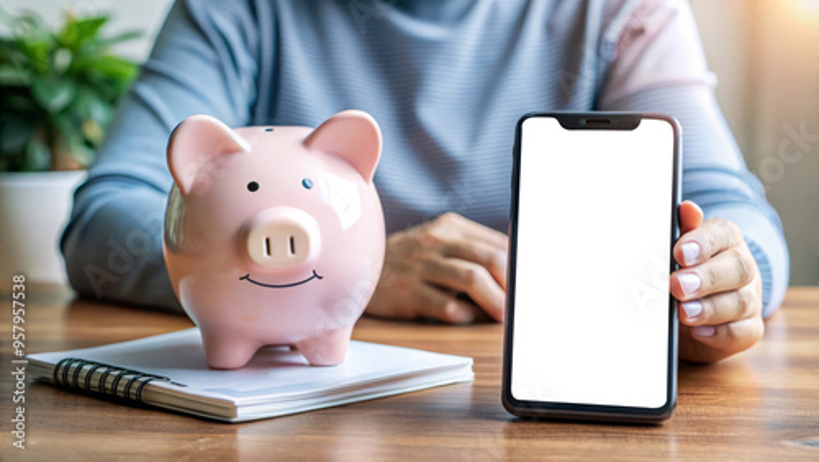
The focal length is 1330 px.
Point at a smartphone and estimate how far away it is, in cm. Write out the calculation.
Pixel: (592, 267)
Edge pixels: (585, 418), (598, 113)
Span in pixels = sqrt((598 - 585)^2 + (418 - 113)^2) = 305 px
Actual span: about 14.9 cm
Distance = focal length * actual span / span in pixels = 1330 * 14.9 / 305 = 65.0 cm
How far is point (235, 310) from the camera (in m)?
0.679
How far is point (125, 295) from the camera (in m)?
0.986
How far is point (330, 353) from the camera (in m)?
0.705
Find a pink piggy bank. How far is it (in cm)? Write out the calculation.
Pixel: (276, 233)
Edge pixels: (266, 344), (282, 128)
Span in pixels = sqrt((282 - 266)^2 + (344 - 128)^2) = 217 px
Actual span: about 11.0 cm
Distance = focal length * actual span / span in pixels = 1330 * 11.0 / 217 = 67.4 cm
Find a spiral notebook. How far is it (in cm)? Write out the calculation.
Pixel: (251, 384)
Edge pixels: (31, 374), (470, 377)
Span in pixels = sqrt((470 - 31)^2 + (377 - 374)^2) = 439 px
Actual span: about 22.4 cm
Distance = focal length * actual span / span in pixels = 1330 * 22.4 / 439 = 67.9 cm
